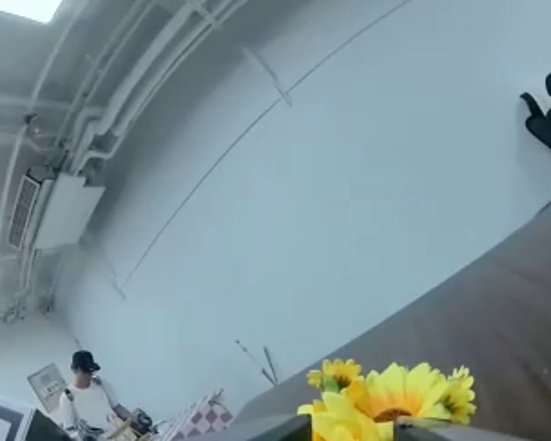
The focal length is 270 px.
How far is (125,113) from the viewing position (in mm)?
2053

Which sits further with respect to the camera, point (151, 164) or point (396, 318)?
point (151, 164)

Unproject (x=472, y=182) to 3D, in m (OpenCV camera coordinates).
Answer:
(1.182, -0.292, 1.431)

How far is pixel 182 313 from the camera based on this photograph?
251.6 cm

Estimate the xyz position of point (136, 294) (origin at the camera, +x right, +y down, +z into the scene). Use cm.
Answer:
(-147.3, 70.9, 279.1)

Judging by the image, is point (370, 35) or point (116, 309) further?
point (116, 309)

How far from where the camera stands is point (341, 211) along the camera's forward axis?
182.1 centimetres

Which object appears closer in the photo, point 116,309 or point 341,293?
point 341,293

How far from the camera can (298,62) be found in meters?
1.922

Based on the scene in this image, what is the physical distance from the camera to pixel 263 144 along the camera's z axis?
205.7cm

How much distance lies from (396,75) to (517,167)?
97.6cm

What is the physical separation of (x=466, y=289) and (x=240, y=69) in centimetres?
222.1

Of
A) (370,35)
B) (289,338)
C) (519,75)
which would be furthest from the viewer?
(289,338)

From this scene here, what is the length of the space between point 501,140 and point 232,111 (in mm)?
1883

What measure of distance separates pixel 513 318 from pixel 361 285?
1.567m

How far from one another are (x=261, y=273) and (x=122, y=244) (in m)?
1.661

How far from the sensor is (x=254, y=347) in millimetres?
2186

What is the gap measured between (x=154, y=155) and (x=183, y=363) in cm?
199.2

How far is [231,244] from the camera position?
2.218 meters

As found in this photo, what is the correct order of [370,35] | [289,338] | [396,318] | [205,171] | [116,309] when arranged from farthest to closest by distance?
[116,309] → [205,171] → [289,338] → [370,35] → [396,318]

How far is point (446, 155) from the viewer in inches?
59.04

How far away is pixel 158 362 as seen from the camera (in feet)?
9.055

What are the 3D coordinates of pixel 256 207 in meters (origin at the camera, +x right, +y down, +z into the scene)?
(-0.141, -0.095, 2.105)
